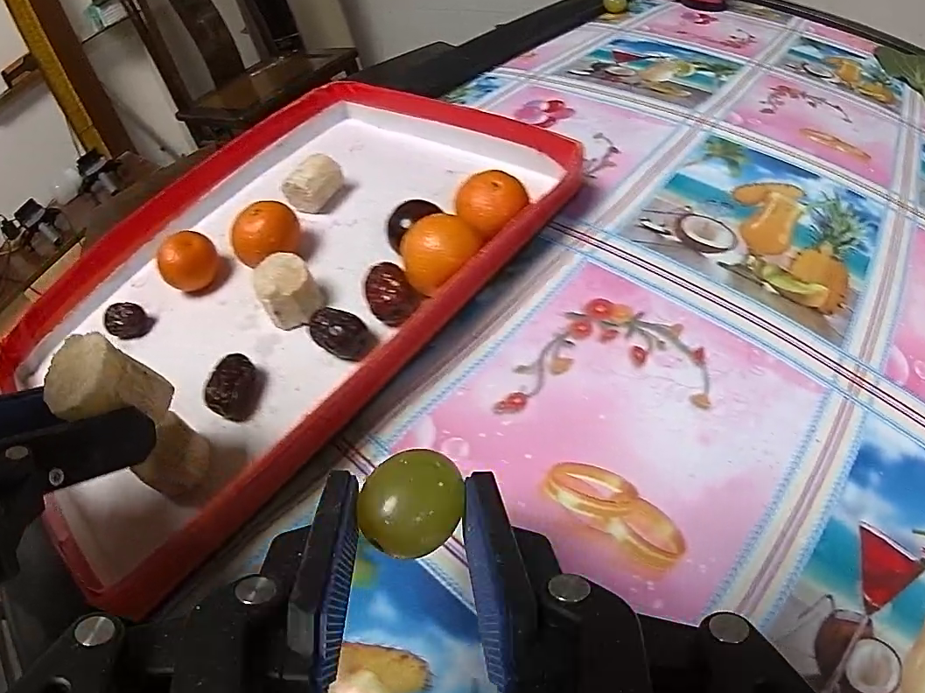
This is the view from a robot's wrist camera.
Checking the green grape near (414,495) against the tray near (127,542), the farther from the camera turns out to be the tray.
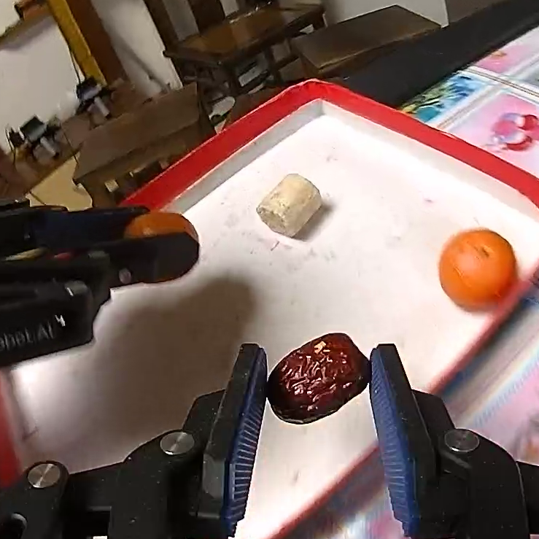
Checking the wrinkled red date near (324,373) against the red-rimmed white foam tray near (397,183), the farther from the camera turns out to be the red-rimmed white foam tray.
